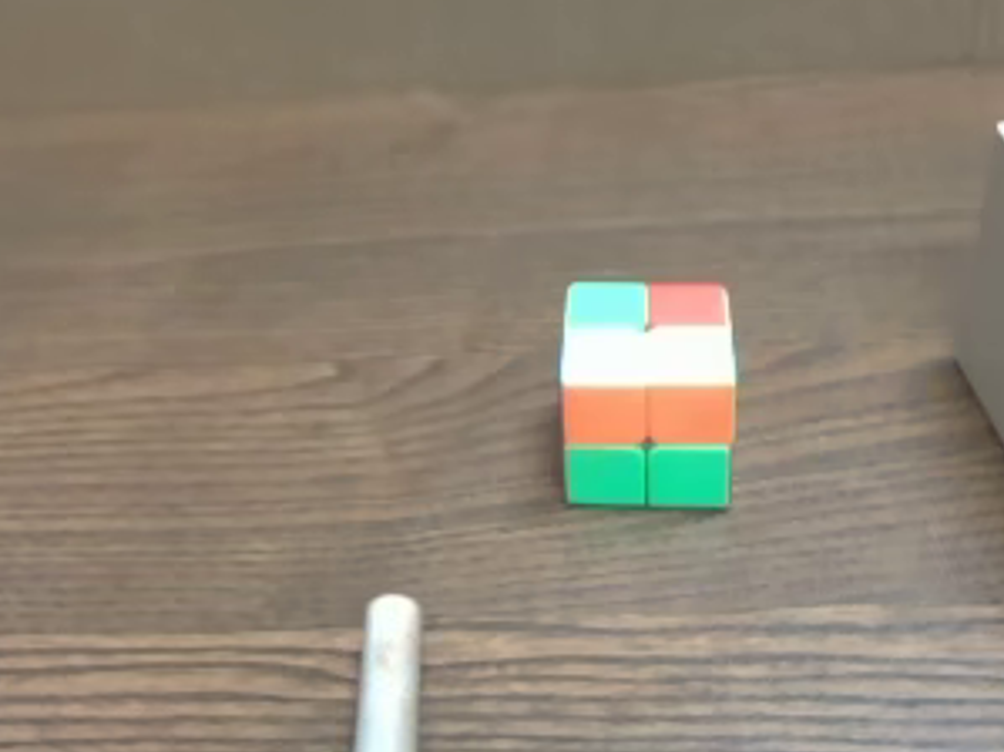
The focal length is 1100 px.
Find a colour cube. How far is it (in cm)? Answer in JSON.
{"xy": [649, 337], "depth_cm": 32.2}
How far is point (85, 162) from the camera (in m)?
0.566
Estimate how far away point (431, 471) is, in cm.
35.1
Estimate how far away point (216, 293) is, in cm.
45.2
